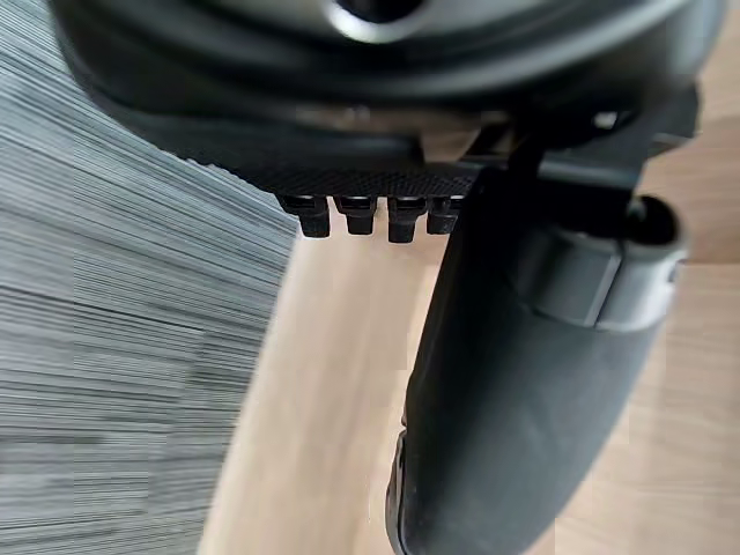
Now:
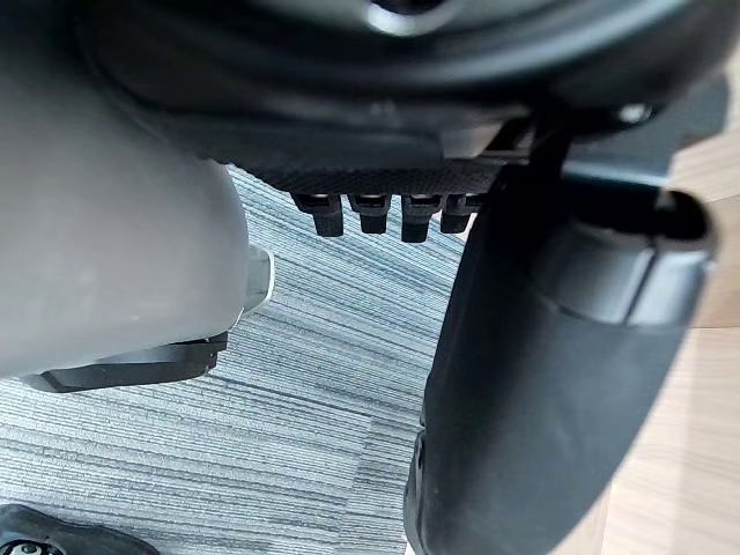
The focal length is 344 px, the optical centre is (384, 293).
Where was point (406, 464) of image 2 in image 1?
[237, 367]
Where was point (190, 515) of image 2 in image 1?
[13, 418]
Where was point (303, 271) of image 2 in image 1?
[125, 192]
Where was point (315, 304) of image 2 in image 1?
[139, 227]
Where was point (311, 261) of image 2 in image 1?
[134, 184]
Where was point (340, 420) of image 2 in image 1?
[171, 333]
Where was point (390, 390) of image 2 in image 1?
[223, 308]
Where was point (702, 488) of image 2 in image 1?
hidden
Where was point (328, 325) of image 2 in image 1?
[157, 248]
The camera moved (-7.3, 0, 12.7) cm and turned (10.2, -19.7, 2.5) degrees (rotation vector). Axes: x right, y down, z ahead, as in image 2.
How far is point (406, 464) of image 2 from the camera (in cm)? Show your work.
Match in image 1: (237, 367)
Lens distortion: small
With the camera's turn undone = (237, 367) rotated by (-10.2, 19.7, -2.5) degrees = (364, 430)
Parallax in x = 364 - 406 = -42 px
Pixels from centre = 364 - 384 = -20 px
Depth = (focal length × move right - pixels from centre × move ahead) / parallax = (344 × (-7.3) - (-20) × 12.7) / (-42) = (-2511.2 - (-254)) / (-42) = -2257.2 / (-42) = 53.7 cm
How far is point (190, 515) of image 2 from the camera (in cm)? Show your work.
Match in image 1: (13, 418)
Lens distortion: too large to triangulate
Depth by eye ≈ 42.3 cm
